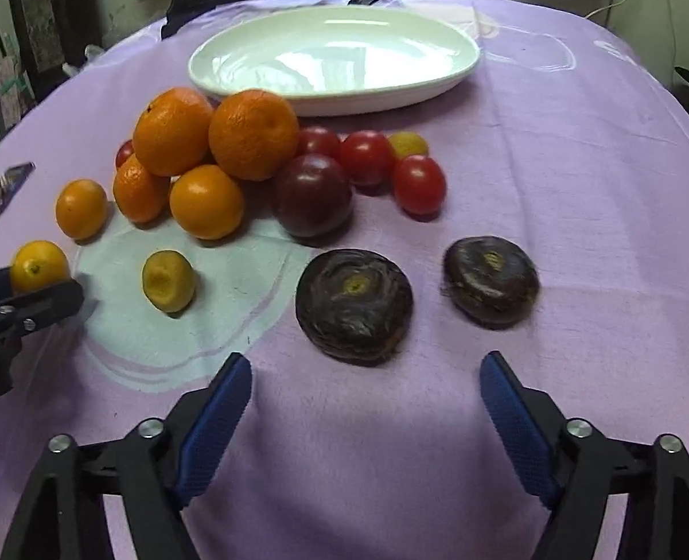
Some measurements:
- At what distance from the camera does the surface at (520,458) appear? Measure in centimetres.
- 7.6 centimetres
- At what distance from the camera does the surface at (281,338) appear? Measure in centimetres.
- 14.1 centimetres
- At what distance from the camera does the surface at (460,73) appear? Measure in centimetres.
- 20.3 centimetres
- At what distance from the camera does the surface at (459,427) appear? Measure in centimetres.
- 11.4 centimetres
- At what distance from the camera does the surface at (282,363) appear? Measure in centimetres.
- 13.5 centimetres
